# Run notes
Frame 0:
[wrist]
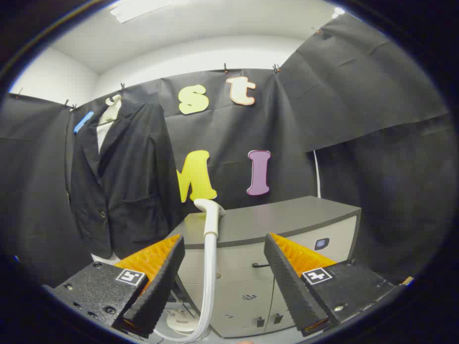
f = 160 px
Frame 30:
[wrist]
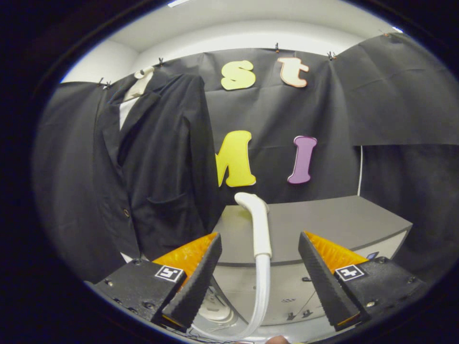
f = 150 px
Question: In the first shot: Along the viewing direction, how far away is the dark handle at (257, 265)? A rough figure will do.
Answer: 271 mm.

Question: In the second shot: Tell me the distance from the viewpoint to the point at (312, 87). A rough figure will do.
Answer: 619 mm.

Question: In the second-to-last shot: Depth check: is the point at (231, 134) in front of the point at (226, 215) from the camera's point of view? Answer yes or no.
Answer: No.

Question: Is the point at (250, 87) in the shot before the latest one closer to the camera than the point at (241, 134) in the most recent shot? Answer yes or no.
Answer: No.

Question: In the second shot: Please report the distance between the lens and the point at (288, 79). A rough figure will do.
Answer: 636 mm.

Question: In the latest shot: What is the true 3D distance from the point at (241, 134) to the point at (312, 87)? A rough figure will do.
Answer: 497 mm.

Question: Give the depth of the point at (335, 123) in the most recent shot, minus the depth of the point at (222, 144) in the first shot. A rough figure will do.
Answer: -246 mm.

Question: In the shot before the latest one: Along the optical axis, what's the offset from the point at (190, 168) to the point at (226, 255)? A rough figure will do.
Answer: -575 mm.

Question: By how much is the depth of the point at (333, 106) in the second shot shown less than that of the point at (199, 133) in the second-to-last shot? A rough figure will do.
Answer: 275 mm.

